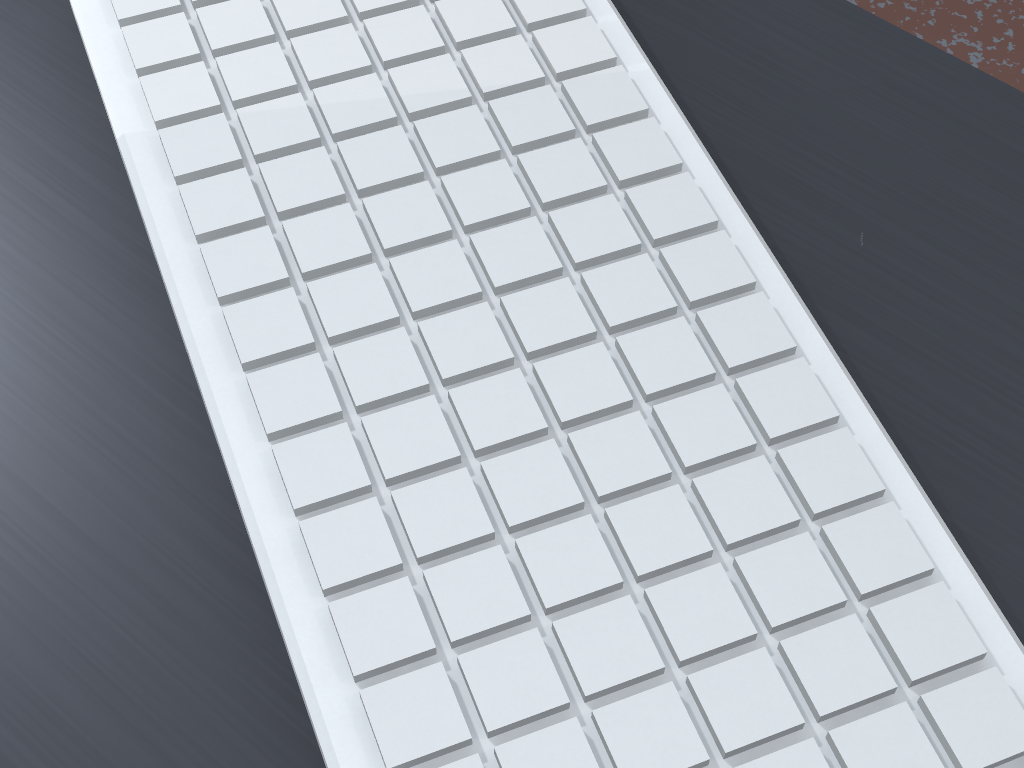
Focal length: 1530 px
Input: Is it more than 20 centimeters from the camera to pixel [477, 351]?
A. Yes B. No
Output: A.
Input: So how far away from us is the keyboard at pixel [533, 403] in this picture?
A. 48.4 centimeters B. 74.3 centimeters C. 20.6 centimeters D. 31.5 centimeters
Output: D.
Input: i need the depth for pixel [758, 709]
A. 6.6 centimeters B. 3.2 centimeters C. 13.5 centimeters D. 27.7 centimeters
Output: D.
